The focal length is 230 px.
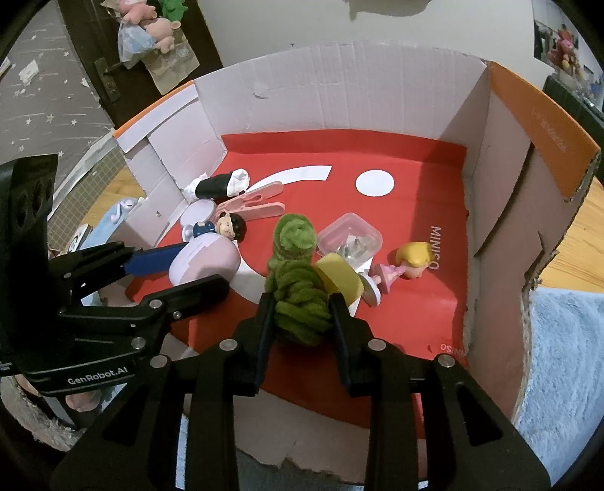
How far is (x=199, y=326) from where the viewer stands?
0.139 m

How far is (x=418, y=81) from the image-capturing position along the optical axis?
126mm

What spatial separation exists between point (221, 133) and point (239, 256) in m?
0.169

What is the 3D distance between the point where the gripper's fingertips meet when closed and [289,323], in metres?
0.025

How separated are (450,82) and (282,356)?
0.213 metres

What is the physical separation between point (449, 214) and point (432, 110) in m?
0.082

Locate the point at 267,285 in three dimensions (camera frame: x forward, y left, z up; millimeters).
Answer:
(124, 17, -24)

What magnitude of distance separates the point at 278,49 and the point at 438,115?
4.246ft

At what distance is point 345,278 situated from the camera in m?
0.113

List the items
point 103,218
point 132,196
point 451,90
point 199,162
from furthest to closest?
point 132,196 → point 103,218 → point 199,162 → point 451,90

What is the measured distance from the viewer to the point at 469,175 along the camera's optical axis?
0.508 ft

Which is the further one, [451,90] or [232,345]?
[451,90]

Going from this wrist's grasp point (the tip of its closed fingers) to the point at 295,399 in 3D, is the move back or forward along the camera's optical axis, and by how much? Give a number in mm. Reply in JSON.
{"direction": "back", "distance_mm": 30}

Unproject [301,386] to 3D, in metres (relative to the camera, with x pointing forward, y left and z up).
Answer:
(0.104, -0.001, -0.075)

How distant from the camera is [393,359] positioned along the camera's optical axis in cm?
6.7

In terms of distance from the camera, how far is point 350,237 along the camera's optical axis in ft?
0.505

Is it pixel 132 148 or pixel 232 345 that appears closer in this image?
pixel 232 345

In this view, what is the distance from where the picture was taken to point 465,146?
14.3 cm

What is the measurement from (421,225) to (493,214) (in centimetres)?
5.4

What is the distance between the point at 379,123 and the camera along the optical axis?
0.560 ft

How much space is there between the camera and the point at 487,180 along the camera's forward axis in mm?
119

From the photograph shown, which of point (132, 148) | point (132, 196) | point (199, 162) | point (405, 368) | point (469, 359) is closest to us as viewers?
point (405, 368)

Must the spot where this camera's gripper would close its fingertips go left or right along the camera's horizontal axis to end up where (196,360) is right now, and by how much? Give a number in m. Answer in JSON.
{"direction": "left", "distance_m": 0.040}

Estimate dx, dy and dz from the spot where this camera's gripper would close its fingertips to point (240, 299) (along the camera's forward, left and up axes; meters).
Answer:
(0.018, 0.040, -0.002)

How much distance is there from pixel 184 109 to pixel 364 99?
179 mm

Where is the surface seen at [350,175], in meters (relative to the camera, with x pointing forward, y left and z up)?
(0.194, -0.044, 0.057)

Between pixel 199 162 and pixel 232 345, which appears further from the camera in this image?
pixel 199 162
